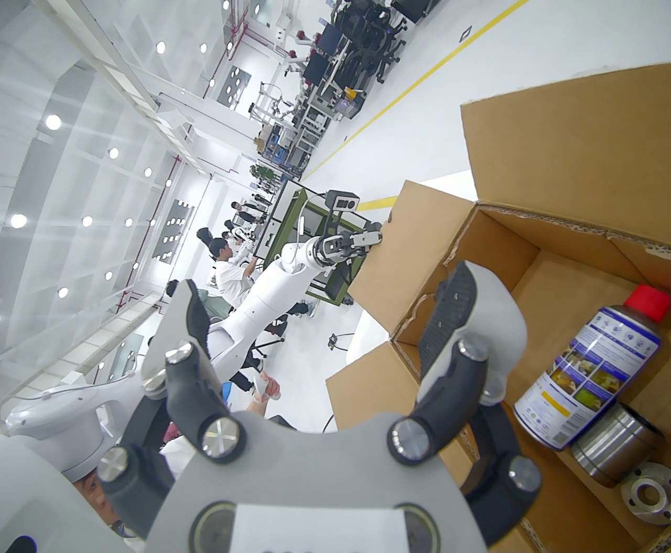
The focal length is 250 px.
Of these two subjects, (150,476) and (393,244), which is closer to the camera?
(150,476)

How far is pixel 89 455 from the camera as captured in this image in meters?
0.339

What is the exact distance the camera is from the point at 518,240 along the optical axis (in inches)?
12.79

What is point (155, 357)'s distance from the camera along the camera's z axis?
83mm

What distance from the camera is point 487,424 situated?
0.238 feet

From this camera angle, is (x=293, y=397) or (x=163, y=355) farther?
(x=293, y=397)

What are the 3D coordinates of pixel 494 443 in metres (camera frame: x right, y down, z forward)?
(0.050, 0.053, 0.070)

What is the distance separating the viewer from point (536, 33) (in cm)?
132.6

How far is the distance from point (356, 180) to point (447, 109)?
1.441 meters

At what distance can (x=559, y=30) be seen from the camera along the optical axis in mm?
1180

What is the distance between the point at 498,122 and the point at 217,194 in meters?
6.930

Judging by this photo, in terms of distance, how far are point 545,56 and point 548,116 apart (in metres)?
1.801

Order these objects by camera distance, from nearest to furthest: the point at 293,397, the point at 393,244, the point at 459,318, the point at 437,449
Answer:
1. the point at 437,449
2. the point at 459,318
3. the point at 393,244
4. the point at 293,397

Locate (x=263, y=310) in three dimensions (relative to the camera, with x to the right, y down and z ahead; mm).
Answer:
(-154, 111, 622)

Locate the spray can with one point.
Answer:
(593, 377)

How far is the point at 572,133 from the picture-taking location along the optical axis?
7.12 inches

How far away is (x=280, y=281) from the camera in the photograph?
23.78 inches

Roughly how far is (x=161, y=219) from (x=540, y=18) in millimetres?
7319
